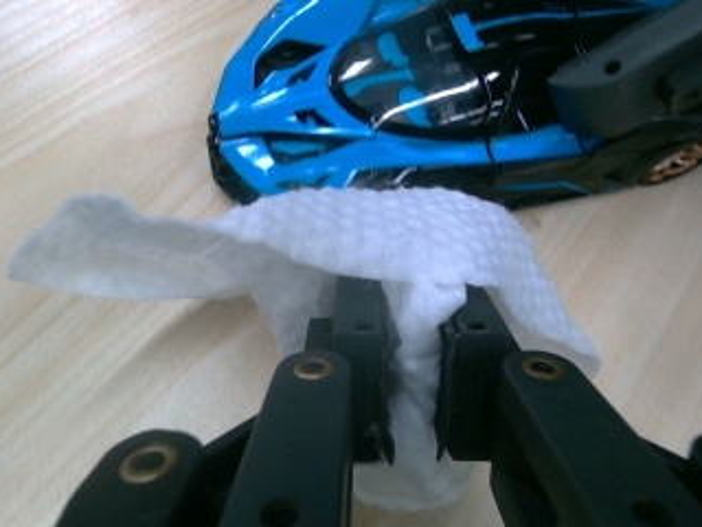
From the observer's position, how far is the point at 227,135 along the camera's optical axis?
11.7 centimetres

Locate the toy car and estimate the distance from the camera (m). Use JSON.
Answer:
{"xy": [406, 99], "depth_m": 0.115}

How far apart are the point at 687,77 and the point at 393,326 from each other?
0.08 metres

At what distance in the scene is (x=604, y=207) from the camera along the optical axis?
13.6 cm

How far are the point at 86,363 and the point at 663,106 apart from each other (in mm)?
139

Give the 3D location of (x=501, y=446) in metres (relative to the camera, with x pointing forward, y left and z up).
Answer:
(0.063, -0.020, -0.024)

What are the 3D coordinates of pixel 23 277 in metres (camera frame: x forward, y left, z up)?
(0.104, 0.071, -0.003)

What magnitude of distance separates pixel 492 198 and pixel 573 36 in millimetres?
43

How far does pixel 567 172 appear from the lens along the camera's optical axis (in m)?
0.12

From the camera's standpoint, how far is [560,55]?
112mm

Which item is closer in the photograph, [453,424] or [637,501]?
[637,501]

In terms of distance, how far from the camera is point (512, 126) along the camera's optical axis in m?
0.11

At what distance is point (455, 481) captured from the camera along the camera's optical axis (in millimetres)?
80

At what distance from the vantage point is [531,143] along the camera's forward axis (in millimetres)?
112

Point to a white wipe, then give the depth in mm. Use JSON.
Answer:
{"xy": [374, 249], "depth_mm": 75}

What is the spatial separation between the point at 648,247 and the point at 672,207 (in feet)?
0.06

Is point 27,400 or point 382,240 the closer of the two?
point 382,240

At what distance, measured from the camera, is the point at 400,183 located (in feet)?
0.36

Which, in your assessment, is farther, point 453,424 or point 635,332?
point 635,332
